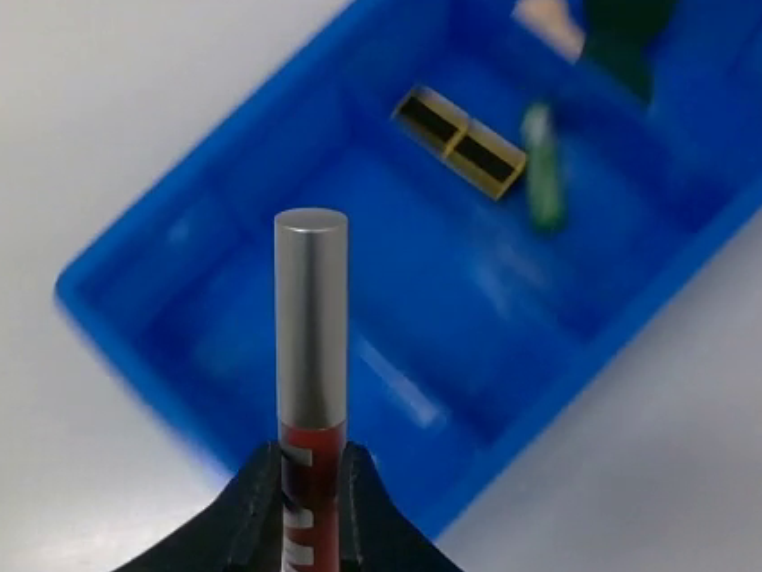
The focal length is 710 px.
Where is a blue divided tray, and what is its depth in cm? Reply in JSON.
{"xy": [486, 321], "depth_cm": 37.0}
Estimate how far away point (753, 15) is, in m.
0.340
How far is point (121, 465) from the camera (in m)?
0.381
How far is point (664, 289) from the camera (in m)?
0.285
